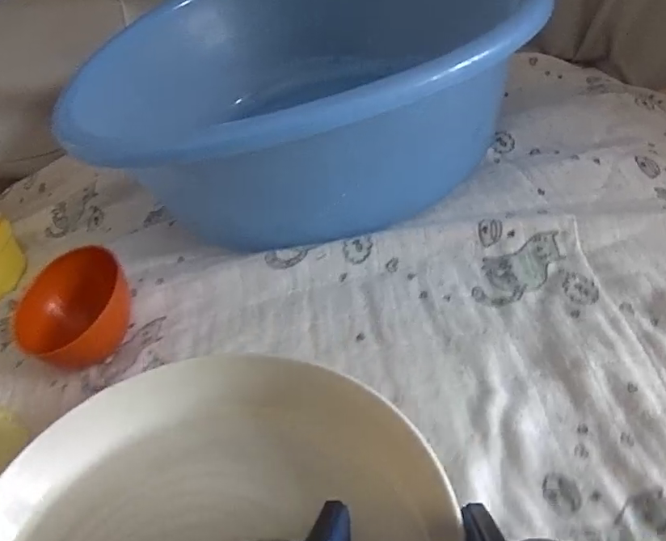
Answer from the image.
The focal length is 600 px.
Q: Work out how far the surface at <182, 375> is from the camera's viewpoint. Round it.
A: Around 8 in.
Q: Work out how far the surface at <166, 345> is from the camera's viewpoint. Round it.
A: Around 11 in.
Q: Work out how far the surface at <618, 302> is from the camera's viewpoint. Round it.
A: Around 9 in.
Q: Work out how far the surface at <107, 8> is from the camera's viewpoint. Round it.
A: Around 17 in.
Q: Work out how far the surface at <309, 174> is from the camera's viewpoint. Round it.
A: Around 10 in.
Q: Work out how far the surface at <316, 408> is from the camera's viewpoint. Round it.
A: Around 7 in.
